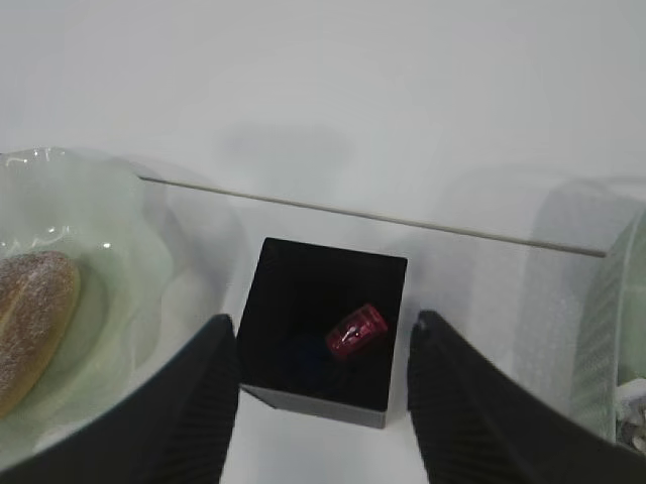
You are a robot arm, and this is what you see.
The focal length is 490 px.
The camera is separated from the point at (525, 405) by 3.1 inches.
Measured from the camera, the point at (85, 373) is 13.1 inches away.
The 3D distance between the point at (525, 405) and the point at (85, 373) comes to 12.9 inches.
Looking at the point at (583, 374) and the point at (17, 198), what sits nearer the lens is the point at (583, 374).
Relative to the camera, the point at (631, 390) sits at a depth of 11.0 inches.
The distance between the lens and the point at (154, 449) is 2.7 inches.
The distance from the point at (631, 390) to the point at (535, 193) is 5.7 inches.
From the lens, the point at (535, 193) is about 14.3 inches away.
